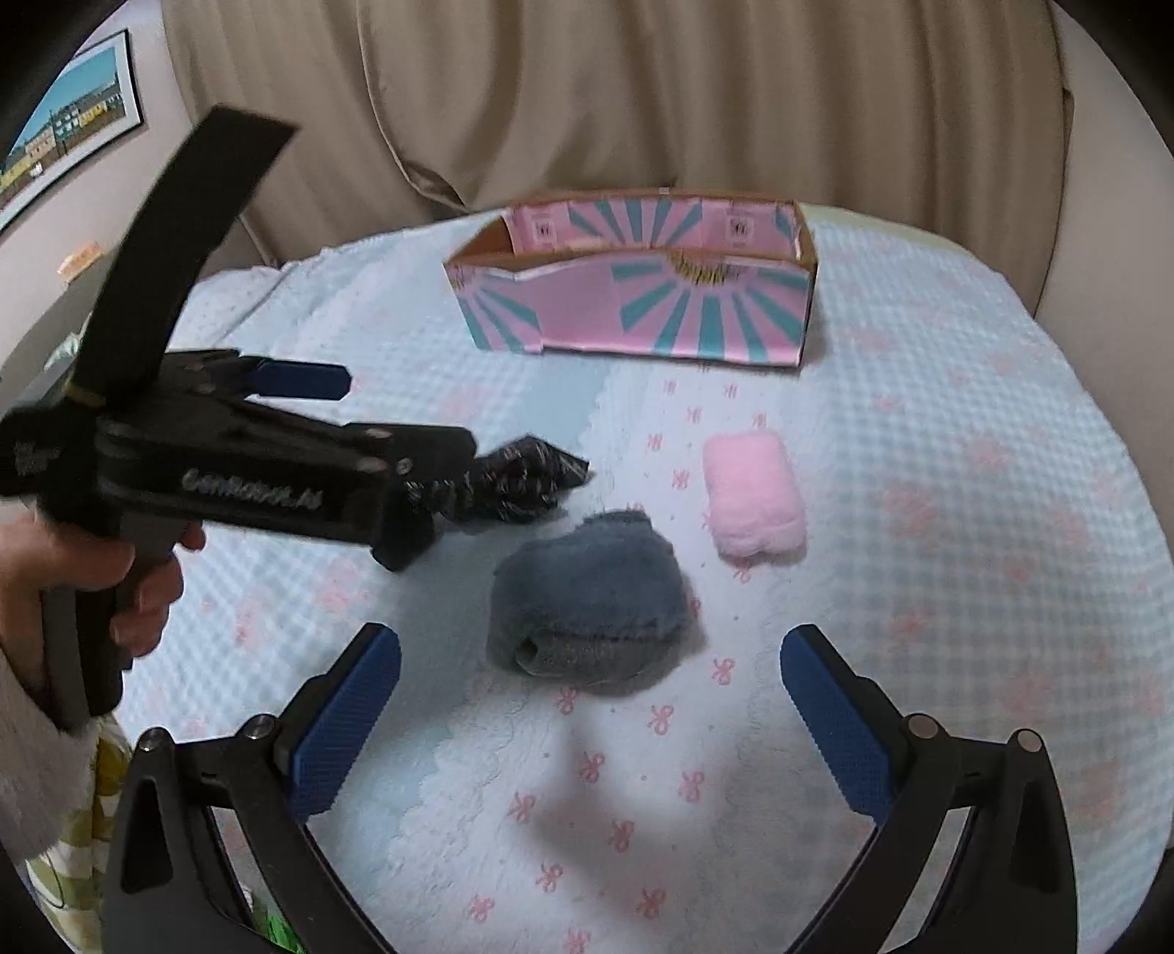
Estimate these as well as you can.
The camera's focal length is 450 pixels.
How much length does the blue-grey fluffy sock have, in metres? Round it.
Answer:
0.09
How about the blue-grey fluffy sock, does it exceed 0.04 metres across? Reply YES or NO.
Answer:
YES.
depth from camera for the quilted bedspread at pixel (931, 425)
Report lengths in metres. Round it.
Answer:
0.27
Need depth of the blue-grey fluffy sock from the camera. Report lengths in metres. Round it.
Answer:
0.17
